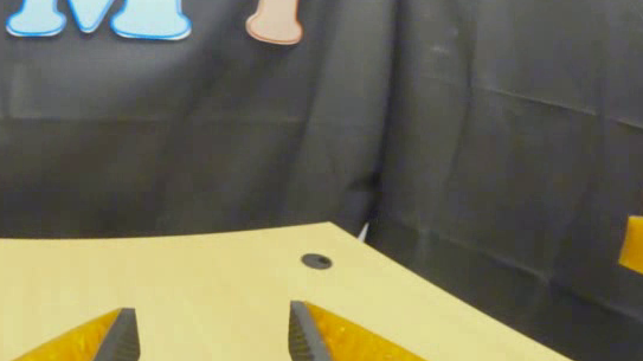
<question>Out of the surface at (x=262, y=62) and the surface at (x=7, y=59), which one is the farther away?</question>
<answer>The surface at (x=262, y=62).</answer>
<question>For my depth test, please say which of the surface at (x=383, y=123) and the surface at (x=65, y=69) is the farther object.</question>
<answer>The surface at (x=383, y=123).</answer>
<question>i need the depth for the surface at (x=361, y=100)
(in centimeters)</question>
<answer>Approx. 90.1cm.</answer>
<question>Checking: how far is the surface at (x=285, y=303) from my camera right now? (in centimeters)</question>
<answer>Approx. 48.8cm.</answer>
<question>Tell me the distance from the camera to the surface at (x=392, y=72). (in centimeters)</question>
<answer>Approx. 90.5cm.</answer>
